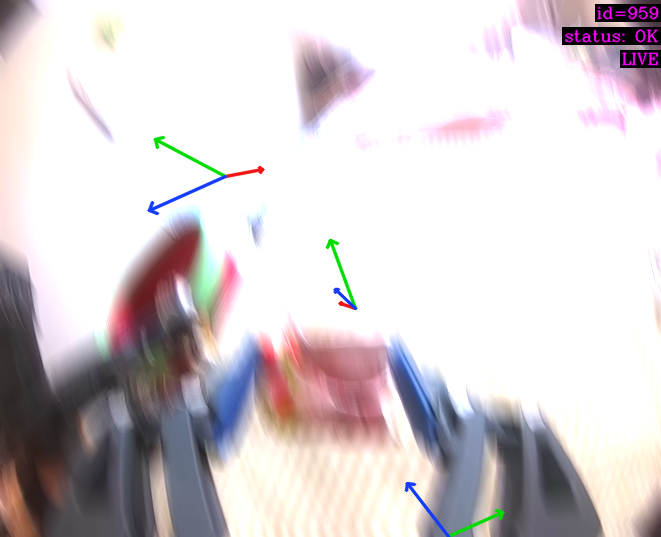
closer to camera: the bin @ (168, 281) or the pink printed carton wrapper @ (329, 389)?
the pink printed carton wrapper

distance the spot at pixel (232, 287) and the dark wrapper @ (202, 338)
approx. 131 millimetres

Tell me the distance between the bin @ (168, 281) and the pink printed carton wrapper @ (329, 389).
approx. 394 millimetres

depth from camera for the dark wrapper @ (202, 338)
approx. 157 millimetres

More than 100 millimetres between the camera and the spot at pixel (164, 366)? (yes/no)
yes

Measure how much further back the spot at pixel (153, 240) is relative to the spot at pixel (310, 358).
approx. 1226 millimetres

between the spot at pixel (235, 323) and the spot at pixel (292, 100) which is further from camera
the spot at pixel (292, 100)

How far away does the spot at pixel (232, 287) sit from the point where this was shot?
approx. 283 millimetres

